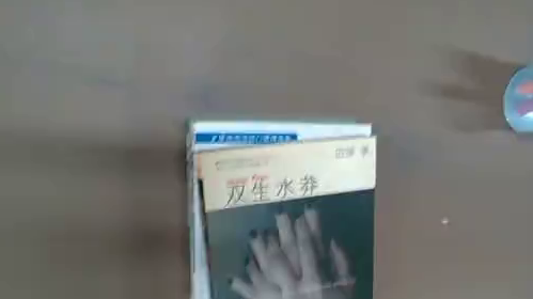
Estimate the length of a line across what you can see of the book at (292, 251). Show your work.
Actual span ≈ 16.5 cm
Edges: (208, 259), (373, 245)
Span in the image = sqrt((373 - 208)^2 + (259 - 245)^2) = 166 px
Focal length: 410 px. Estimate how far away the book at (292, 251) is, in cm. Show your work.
Distance from the camera = focal length * actual span / span in the image = 410 * 16.5 / 166 = 40.8 cm
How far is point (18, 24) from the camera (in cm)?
31.8
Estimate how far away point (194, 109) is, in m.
0.38
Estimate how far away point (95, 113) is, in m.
0.35
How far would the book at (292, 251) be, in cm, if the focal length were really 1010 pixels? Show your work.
Distance from the camera = focal length * actual span / span in the image = 1010 * 16.5 / 166 = 100.4 cm
